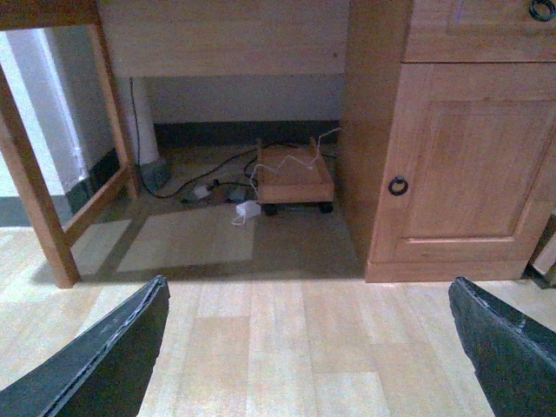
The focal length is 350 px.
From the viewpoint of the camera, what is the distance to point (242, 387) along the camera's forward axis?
2.161 feet

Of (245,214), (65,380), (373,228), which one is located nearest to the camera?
(65,380)

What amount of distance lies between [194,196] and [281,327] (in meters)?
0.703

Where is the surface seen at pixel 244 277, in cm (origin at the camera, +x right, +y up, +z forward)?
(-9.0, -17.4, 92.6)

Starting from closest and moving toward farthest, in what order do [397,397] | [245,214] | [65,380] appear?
[65,380] → [397,397] → [245,214]

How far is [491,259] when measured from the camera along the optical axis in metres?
0.867

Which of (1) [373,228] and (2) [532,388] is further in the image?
(1) [373,228]

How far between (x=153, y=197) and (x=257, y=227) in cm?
46.6

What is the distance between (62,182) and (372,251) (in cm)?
95.3

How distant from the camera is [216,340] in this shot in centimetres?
75.2

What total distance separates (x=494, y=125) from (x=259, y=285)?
0.645 metres

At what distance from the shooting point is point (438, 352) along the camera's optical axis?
28.17 inches

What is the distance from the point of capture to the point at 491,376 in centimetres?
8.3

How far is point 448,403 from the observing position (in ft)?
2.030

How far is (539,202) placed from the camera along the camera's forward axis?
0.790m

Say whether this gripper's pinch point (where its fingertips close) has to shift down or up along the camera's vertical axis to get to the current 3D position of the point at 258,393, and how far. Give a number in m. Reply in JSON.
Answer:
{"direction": "down", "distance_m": 0.318}

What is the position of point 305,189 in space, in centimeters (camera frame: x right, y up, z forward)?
(8.9, 7.5, 113.8)

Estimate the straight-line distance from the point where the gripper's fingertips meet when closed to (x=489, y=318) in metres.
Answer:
0.047

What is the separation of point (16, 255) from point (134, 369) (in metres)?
1.168

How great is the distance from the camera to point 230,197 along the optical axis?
4.189 feet

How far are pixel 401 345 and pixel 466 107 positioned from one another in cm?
50.7

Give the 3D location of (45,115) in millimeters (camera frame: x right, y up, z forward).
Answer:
(-672, 280, 990)

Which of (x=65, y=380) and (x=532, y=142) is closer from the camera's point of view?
(x=65, y=380)

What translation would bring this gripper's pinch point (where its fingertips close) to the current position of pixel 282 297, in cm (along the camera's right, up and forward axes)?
(0.3, -18.9, 76.2)

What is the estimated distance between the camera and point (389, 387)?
652 millimetres

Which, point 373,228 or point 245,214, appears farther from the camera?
point 245,214

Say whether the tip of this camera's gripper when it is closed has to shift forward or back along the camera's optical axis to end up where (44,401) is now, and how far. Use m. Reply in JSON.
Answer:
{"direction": "back", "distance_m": 0.042}
